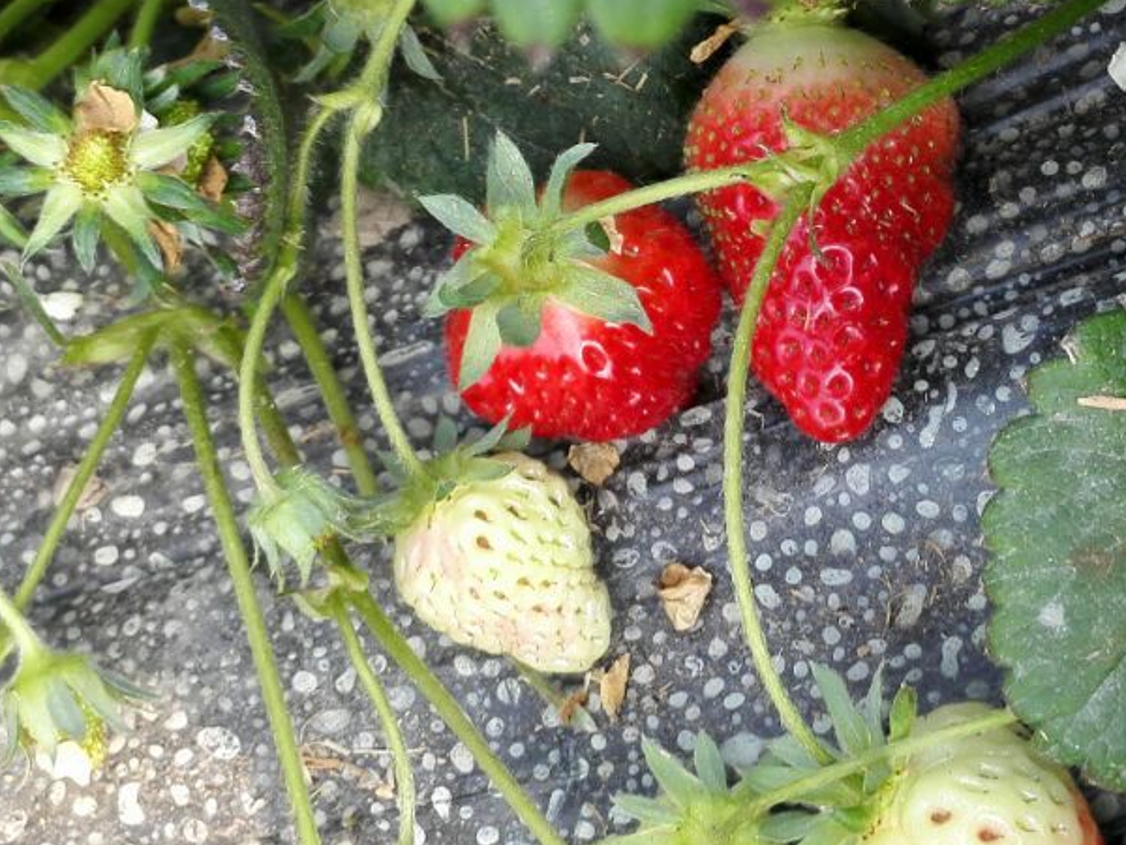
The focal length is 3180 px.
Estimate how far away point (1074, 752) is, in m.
0.308
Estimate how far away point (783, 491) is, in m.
0.347
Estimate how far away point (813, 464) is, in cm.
34.7
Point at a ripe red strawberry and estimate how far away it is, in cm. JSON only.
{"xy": [843, 230], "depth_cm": 33.1}
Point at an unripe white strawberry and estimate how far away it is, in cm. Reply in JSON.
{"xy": [507, 566], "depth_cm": 33.1}
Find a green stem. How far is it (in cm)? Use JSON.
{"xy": [273, 705], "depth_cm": 34.5}
